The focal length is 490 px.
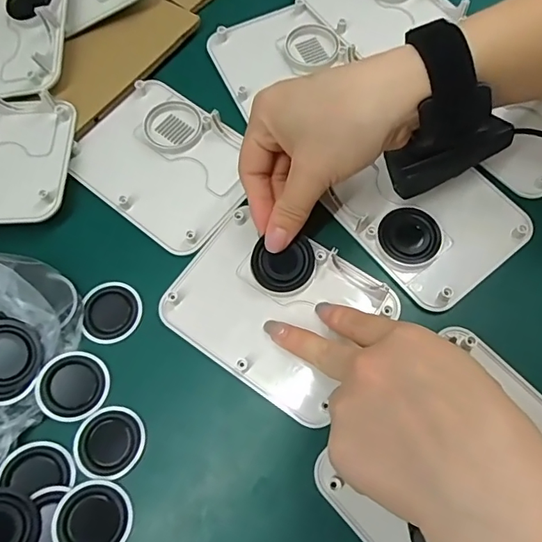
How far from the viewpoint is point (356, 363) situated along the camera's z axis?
216 mm

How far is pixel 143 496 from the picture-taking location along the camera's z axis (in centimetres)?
26.8

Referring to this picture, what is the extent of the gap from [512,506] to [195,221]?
0.24 m

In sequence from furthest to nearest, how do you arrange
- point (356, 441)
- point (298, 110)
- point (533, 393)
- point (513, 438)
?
point (533, 393) → point (298, 110) → point (356, 441) → point (513, 438)

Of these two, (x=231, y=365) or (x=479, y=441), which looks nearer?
(x=479, y=441)

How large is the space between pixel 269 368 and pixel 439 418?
121 millimetres

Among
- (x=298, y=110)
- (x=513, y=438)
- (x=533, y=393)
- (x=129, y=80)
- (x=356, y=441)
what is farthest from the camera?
(x=129, y=80)

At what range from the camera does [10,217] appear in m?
0.31

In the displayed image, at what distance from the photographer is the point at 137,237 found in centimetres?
32.2

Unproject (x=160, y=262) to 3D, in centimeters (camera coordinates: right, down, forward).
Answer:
(-7.1, -0.5, 31.5)

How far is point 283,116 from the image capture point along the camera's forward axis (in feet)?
0.83

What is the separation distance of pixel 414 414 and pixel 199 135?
24.5 cm

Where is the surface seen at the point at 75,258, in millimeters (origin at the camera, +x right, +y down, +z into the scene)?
(-127, -8, 319)

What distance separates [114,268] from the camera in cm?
31.6

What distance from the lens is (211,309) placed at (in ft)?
0.99

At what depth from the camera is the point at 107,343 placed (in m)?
0.30

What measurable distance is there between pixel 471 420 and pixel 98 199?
26.6 centimetres

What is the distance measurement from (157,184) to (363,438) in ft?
0.72

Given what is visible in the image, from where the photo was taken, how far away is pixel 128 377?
0.29m

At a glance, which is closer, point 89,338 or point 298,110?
point 298,110

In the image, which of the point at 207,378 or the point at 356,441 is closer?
the point at 356,441

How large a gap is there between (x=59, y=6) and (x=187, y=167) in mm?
162

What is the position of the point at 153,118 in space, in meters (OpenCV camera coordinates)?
(-0.084, -0.109, 0.349)
